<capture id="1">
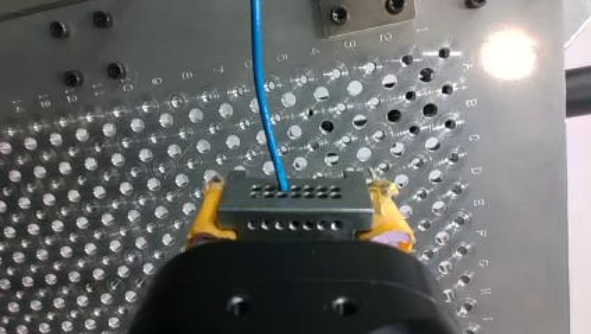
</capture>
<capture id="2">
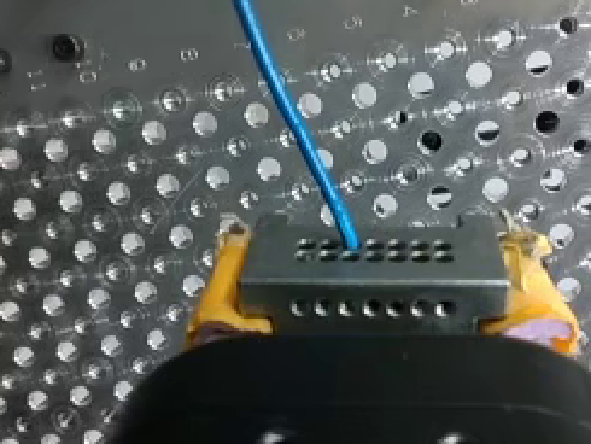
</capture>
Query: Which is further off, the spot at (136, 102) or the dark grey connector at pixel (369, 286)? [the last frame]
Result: the spot at (136, 102)
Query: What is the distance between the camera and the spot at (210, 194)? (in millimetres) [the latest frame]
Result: 301 mm
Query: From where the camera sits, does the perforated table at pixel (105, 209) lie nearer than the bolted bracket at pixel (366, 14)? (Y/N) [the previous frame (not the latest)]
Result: N
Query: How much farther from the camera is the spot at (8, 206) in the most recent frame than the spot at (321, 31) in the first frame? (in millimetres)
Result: 63 mm
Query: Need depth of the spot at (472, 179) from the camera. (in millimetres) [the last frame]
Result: 272 mm
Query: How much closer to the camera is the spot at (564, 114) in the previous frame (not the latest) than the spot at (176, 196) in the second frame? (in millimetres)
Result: 51 mm
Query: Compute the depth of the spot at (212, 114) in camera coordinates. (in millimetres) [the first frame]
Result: 285 mm
